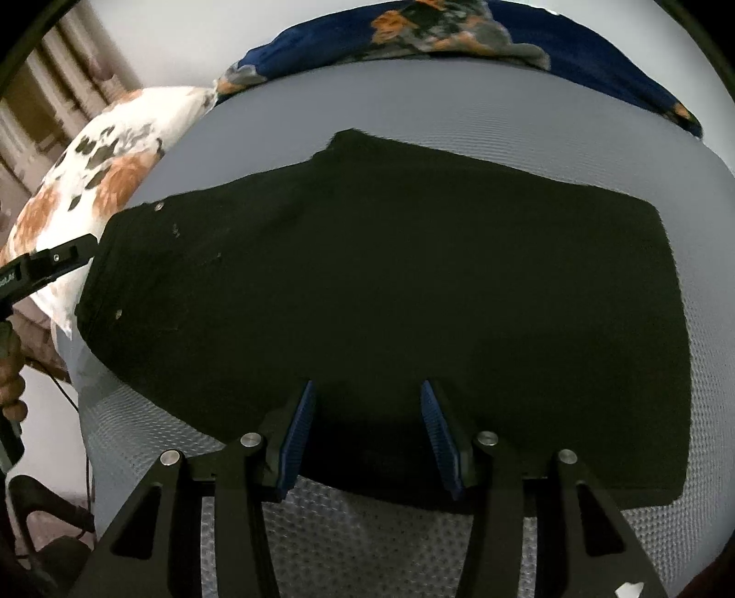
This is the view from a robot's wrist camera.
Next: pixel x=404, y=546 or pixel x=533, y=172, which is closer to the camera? pixel x=404, y=546
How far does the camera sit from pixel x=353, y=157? 0.19 meters
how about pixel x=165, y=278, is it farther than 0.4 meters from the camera no
